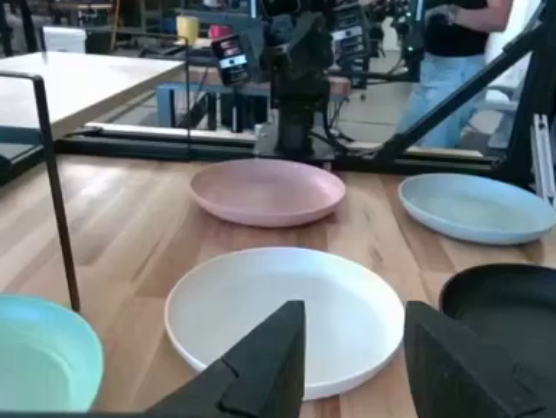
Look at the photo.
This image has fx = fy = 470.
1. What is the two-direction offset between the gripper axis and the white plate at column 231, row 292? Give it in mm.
89 mm left and 129 mm down
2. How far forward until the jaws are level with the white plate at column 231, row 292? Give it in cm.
27.7 cm
